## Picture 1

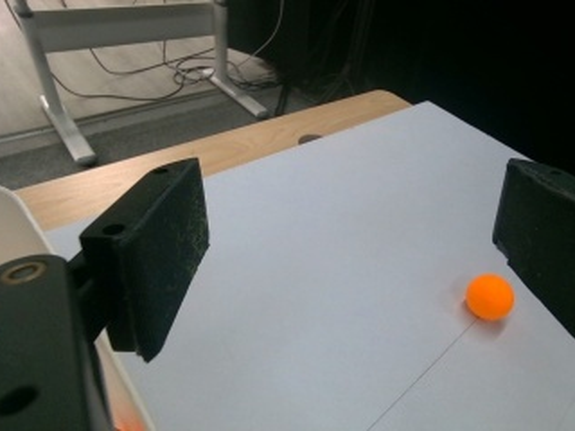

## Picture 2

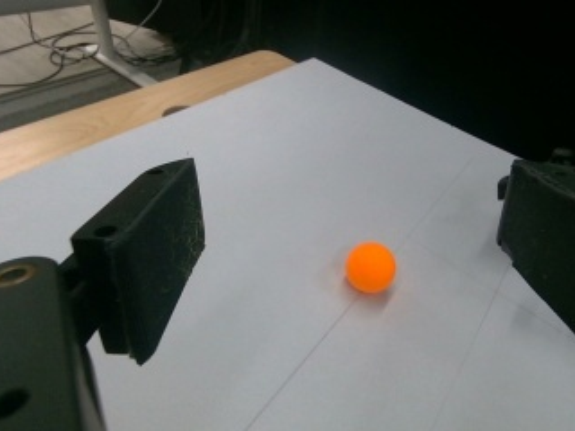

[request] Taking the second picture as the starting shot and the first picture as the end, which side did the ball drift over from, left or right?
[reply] left
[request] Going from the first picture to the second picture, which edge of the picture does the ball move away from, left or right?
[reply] right
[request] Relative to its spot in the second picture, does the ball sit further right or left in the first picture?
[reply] right
